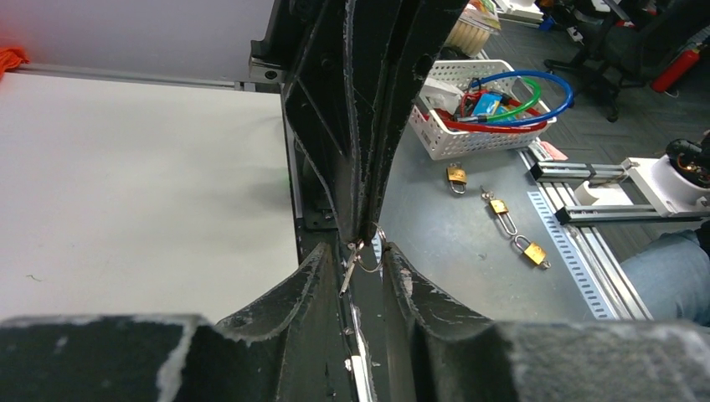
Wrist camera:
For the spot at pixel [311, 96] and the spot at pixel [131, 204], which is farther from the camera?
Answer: Of the spot at pixel [311, 96] and the spot at pixel [131, 204], the more distant from the viewpoint is the spot at pixel [131, 204].
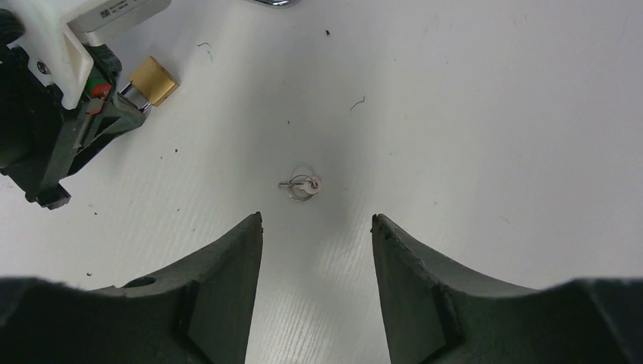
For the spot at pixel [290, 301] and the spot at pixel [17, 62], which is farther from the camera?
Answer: Of the spot at pixel [290, 301] and the spot at pixel [17, 62], the more distant from the viewpoint is the spot at pixel [290, 301].
